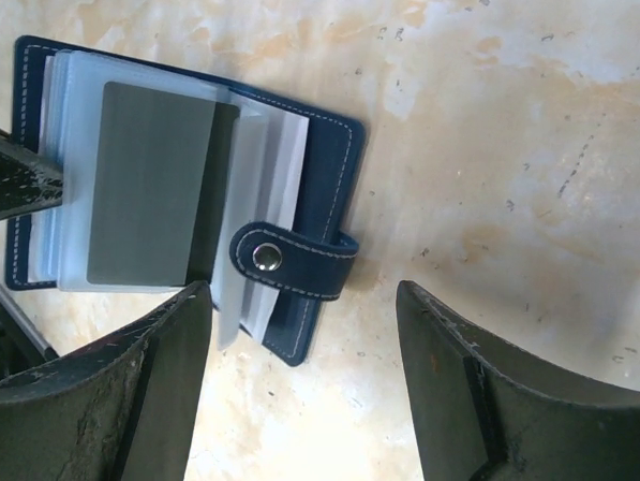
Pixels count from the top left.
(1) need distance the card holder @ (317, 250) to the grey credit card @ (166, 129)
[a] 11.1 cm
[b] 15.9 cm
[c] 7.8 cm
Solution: c
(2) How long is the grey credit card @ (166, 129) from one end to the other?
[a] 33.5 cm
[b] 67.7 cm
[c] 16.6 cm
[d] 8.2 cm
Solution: d
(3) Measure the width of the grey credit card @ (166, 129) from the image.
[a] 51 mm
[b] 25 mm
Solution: a
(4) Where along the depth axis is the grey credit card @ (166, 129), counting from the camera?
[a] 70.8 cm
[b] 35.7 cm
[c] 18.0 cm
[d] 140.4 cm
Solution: c
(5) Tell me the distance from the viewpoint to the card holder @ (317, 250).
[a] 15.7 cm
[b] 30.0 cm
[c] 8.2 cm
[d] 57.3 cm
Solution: a
